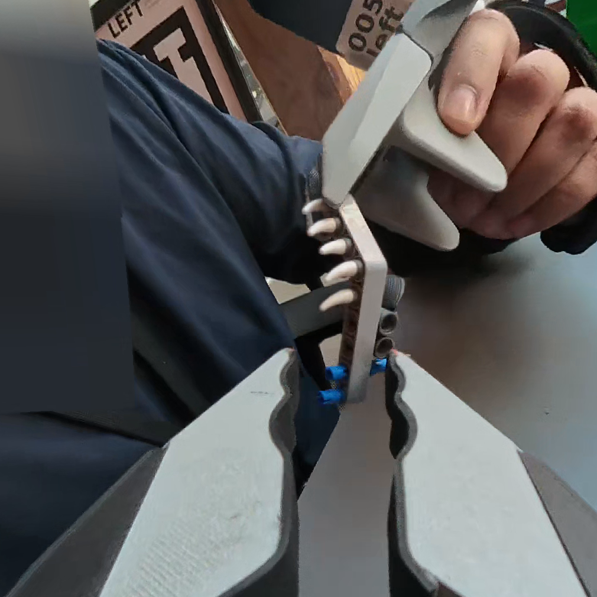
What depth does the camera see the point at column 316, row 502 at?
Roughly 24.5 cm.
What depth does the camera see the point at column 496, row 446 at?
Roughly 8.8 cm.
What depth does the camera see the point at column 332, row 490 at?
Roughly 24.5 cm.
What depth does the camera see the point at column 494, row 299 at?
Roughly 30.3 cm.
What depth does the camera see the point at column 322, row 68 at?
Roughly 99.6 cm.
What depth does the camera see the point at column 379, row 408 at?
Roughly 27.9 cm.
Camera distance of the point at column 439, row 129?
Roughly 17.6 cm.
